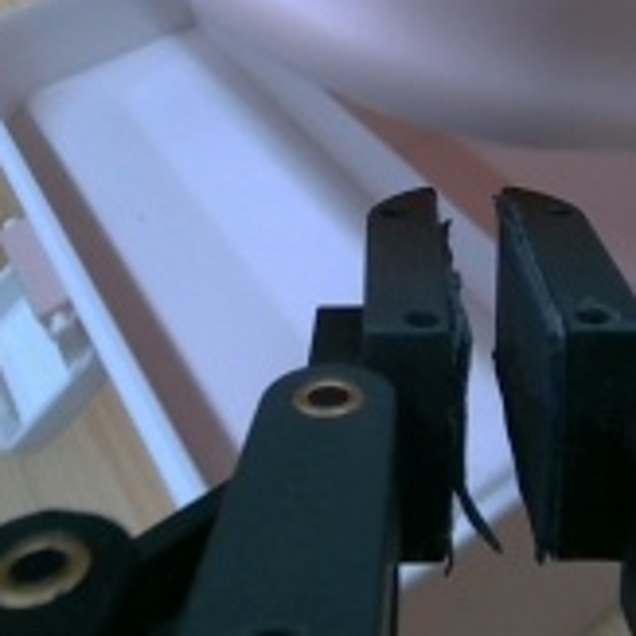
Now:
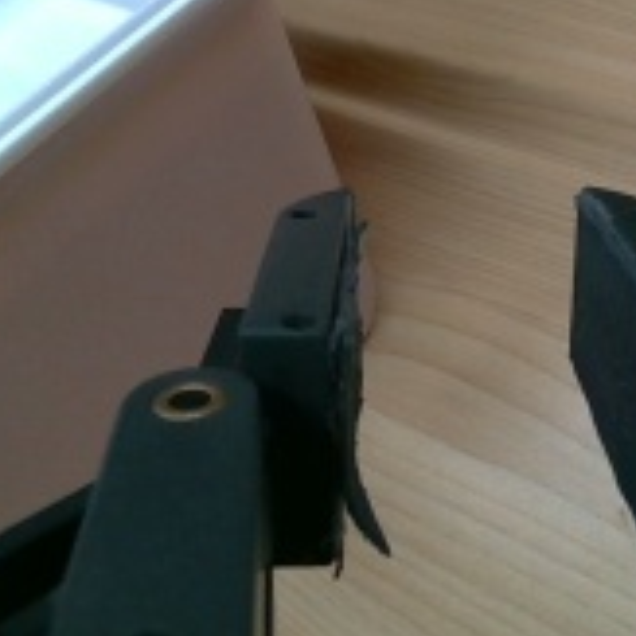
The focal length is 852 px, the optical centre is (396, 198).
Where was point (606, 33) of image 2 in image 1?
out of view
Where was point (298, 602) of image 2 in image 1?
out of view
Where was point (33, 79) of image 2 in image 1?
hidden
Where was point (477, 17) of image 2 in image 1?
out of view
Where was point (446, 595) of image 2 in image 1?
out of view
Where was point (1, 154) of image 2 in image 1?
out of view
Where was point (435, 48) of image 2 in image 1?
out of view
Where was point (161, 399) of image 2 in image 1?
on the gripper
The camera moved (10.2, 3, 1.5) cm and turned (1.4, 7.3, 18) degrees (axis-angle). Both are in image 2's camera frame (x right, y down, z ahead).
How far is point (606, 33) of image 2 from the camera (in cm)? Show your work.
In image 1: out of view, so can't triangulate
Estimated depth ≈ 33.0 cm
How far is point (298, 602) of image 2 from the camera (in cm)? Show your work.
In image 1: out of view, so can't triangulate
Estimated depth ≈ 21.1 cm
